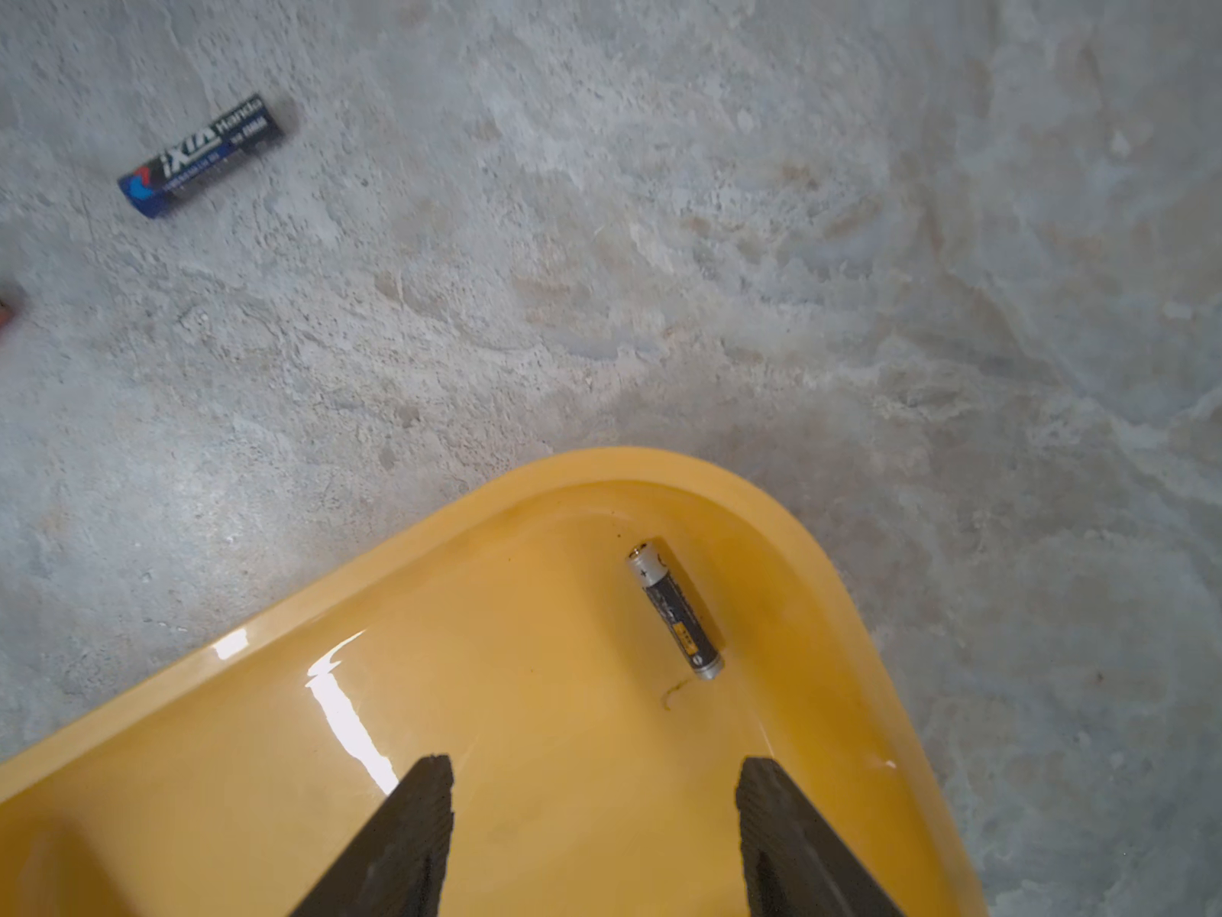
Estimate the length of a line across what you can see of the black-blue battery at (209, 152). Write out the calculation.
Physical size: about 4.4 cm
Edges: (131, 202), (270, 114)
Size in the image = sqrt((270 - 131)^2 + (202 - 114)^2) = 165 px
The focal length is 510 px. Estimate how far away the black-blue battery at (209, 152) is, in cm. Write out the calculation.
Distance = focal length * physical size / size in the image = 510 * 4.4 / 165 = 13.6 cm
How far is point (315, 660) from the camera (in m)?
0.157
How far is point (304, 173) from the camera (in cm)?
15.1
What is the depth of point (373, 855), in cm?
6.5
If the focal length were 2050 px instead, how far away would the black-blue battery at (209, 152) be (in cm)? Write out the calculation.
Distance = focal length * physical size / size in the image = 2050 * 4.4 / 165 = 54.7 cm
